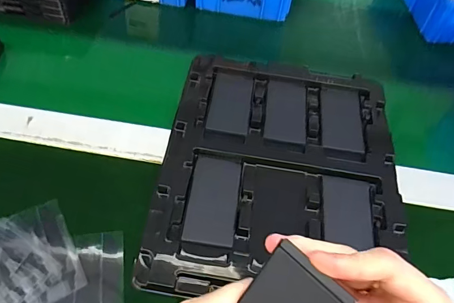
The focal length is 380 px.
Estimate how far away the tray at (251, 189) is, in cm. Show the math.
Edge pixels: (145, 223), (407, 225)
Real size ≈ 25.6 cm
Size in the image = √((407 − 145)² + (225 − 223)²) = 262 px
Depth = focal length × real size / size in the image = 380 × 25.6 / 262 = 37.1 cm
